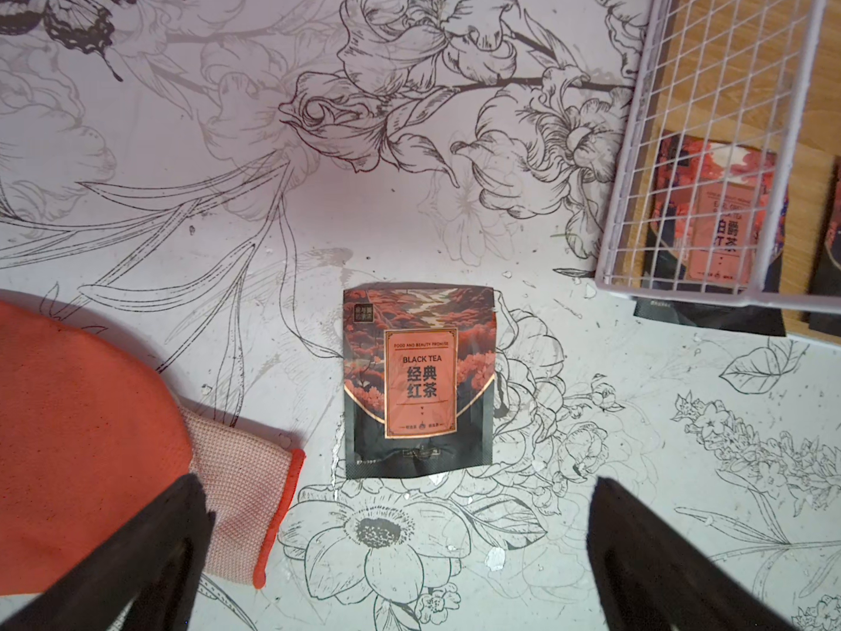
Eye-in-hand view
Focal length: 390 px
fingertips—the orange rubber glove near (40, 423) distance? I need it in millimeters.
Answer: 169
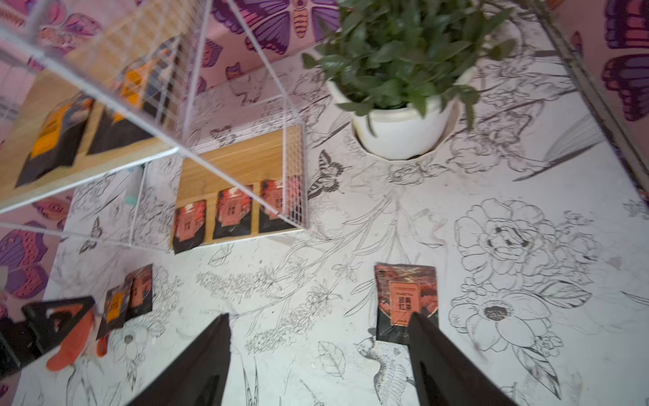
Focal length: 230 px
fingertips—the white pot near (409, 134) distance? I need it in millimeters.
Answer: 246
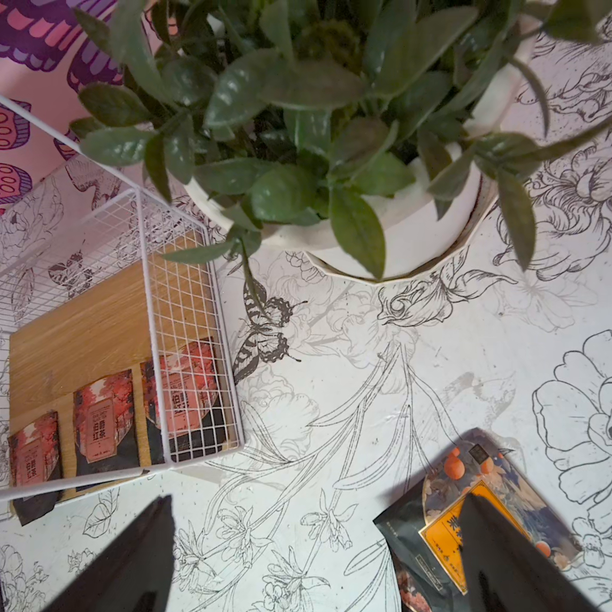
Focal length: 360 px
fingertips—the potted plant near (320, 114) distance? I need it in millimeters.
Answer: 101
